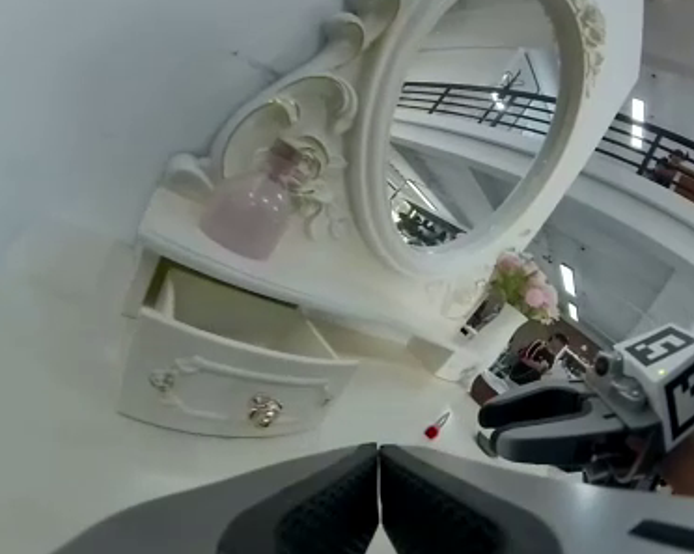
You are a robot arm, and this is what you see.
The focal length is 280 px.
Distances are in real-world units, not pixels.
The vector from point <411, 118> to point <368, 379> has a length of 541 cm.
In camera coordinates, point <235, 431> has a depth of 18 cm.
The range from the camera to point <411, 118> is 472 cm.
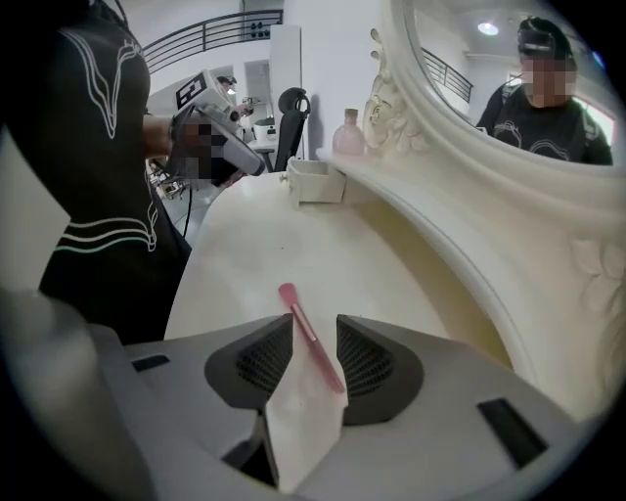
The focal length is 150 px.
The vector from point <191, 266> to point <226, 159> has a length of 16 cm.
In camera coordinates, point <318, 134> has a depth of 81 cm.
The range from the camera to point <226, 159> is 16 cm.
